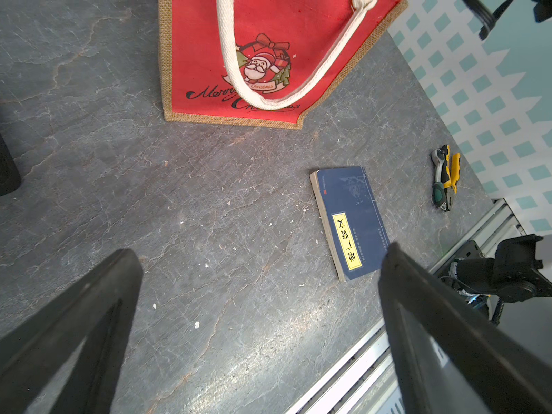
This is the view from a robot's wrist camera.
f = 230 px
Q: From the camera, how far is the surface at (101, 135), in centimetres? Just the number.
A: 29.4
Q: which of the surface at (496, 204) and the surface at (330, 291) does the camera see from farther away
A: surface at (496, 204)
Q: Less than 50 cm between the lens and the surface at (255, 325)? Return a boolean.
A: True
Q: I'd like the distance from the camera to the surface at (38, 156). Answer in centimetres. Just the number.
A: 25.7
Q: Determine whether the surface at (473, 207) is located at a distance greater than 130 cm from the camera. Return a boolean.
A: False
Q: Could you check if the surface at (522, 190) is closer to the camera than 120 cm? Return a boolean.
A: True
